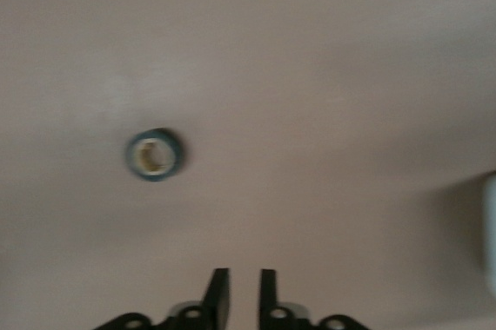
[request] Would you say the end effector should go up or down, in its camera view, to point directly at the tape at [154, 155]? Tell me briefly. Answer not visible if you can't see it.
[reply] The answer is up.
